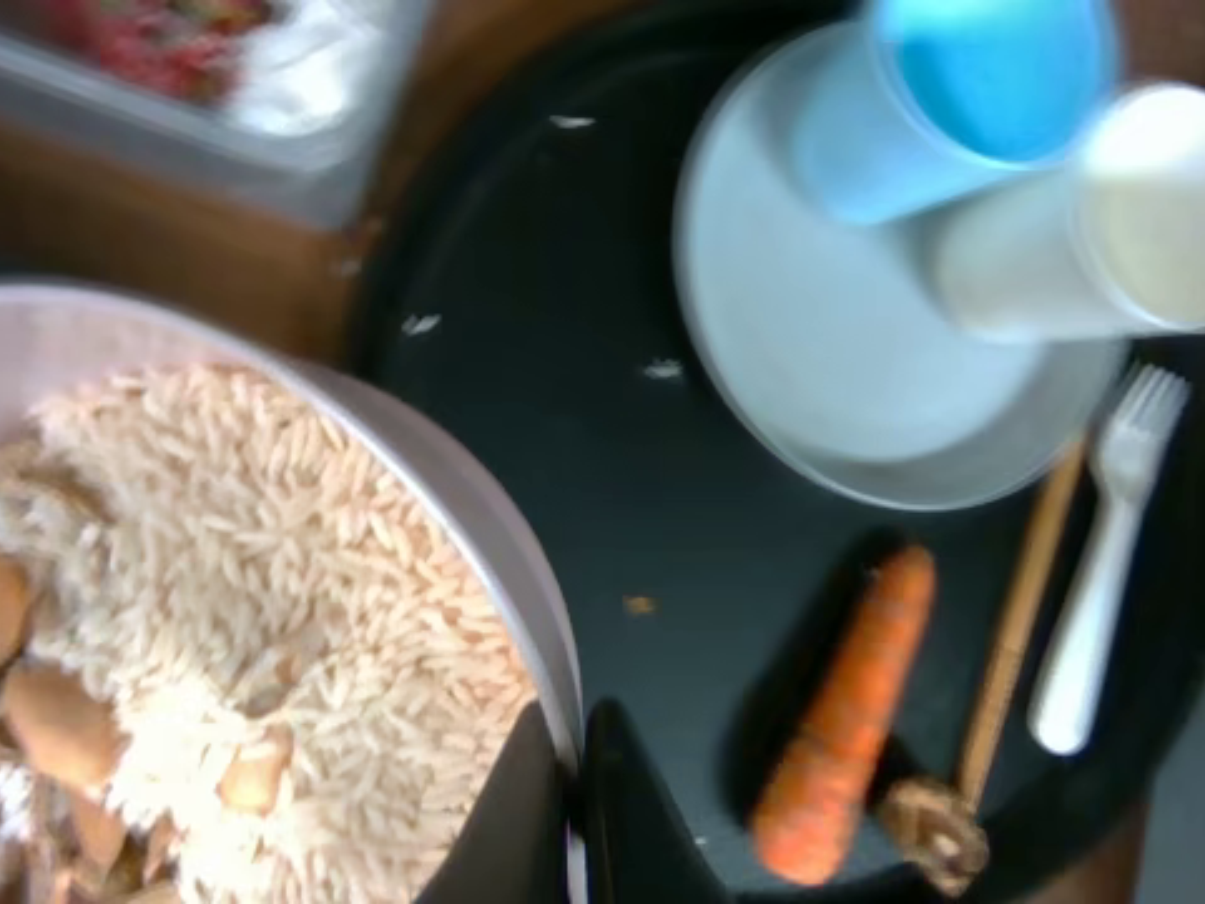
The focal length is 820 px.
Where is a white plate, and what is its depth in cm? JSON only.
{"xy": [920, 415], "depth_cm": 32.3}
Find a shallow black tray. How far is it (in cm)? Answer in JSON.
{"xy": [523, 254], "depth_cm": 29.3}
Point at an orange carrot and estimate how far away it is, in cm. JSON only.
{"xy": [809, 814], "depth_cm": 28.6}
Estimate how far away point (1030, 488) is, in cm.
33.3
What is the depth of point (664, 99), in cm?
30.6
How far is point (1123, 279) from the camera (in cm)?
24.5
